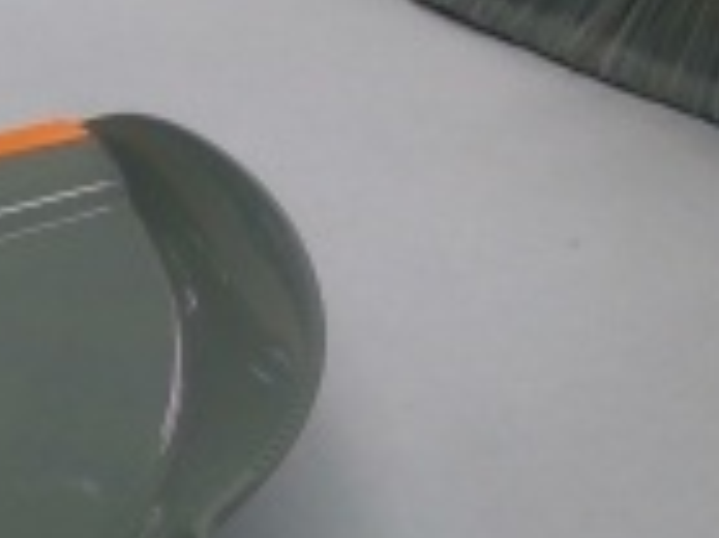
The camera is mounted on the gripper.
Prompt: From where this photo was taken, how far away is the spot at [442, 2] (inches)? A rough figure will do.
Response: 16

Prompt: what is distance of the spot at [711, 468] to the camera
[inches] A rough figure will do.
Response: 10

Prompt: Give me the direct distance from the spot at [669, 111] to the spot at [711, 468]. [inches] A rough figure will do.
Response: 7

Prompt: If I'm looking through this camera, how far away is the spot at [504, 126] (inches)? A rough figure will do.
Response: 14

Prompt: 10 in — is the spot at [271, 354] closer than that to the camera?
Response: Yep

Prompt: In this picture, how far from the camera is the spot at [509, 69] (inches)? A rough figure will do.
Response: 15

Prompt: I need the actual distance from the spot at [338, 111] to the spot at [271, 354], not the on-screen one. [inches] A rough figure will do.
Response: 5

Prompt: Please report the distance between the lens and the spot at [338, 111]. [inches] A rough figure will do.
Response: 13

